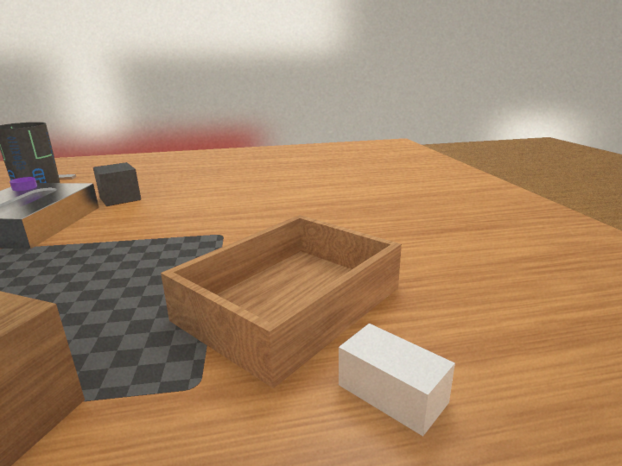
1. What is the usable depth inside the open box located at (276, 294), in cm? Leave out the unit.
3.6
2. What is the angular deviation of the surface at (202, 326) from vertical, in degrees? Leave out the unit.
0
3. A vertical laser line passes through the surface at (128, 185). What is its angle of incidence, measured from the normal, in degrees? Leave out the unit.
90
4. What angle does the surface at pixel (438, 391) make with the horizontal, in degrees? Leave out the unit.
90
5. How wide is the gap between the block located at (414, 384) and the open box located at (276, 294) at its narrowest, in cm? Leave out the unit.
2.9
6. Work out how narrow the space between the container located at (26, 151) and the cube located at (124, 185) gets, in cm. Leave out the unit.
6.3
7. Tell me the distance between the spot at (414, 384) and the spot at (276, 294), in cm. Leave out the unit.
15.3
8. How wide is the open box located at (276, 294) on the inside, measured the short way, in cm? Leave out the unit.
10.0
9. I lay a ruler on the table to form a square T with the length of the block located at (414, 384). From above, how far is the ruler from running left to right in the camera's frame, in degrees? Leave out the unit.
48
